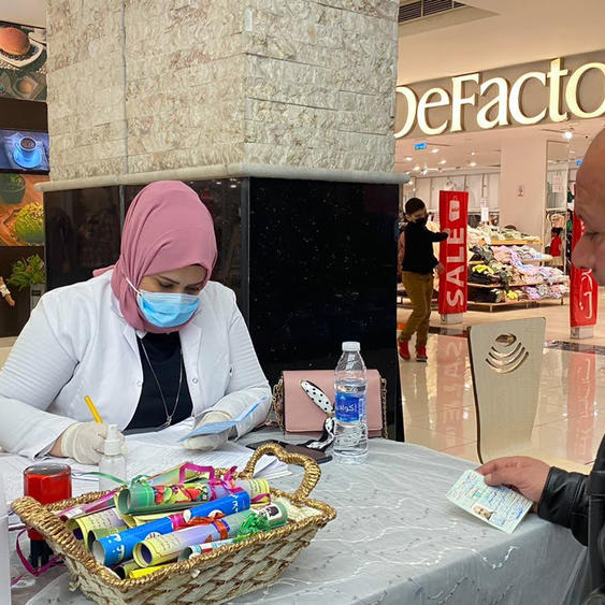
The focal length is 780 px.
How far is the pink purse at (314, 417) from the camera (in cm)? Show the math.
Edge pixels: (274, 403), (384, 402)
Actual size: about 28.9 cm
Size in the image = sqrt((384 - 274)^2 + (403 - 402)^2) = 110 px
Distance from the camera = focal length * actual size / size in the image = 780 * 28.9 / 110 = 204.9 cm
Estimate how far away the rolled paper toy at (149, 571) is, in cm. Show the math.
Edge pixels: (127, 572), (168, 565)
Actual size: about 5.4 cm
Size in the image = sqrt((168 - 127)^2 + (572 - 565)^2) = 42 px
Distance from the camera = focal length * actual size / size in the image = 780 * 5.4 / 42 = 100.3 cm
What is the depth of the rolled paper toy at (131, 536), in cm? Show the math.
Edge pixels: (94, 556), (251, 501)
Actual size: about 23.3 cm
Size in the image = sqrt((251 - 94)^2 + (556 - 501)^2) = 166 px
Distance from the camera = focal length * actual size / size in the image = 780 * 23.3 / 166 = 109.5 cm
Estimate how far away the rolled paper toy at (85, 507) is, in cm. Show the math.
Edge pixels: (59, 516), (117, 492)
Actual size: about 9.6 cm
Size in the image = sqrt((117 - 59)^2 + (516 - 492)^2) = 63 px
Distance from the camera = focal length * actual size / size in the image = 780 * 9.6 / 63 = 118.9 cm
